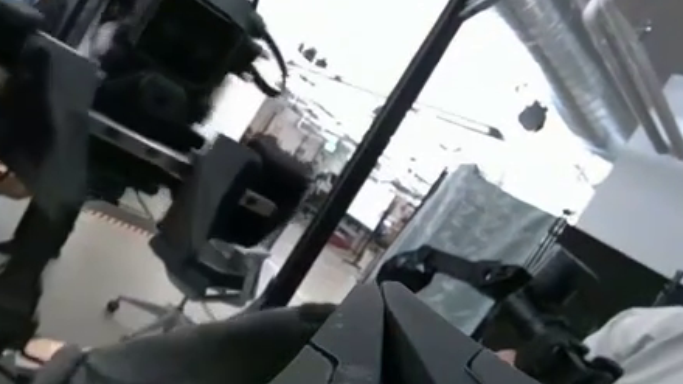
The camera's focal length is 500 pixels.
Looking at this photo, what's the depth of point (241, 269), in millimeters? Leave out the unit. 2809
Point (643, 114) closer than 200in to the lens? Yes
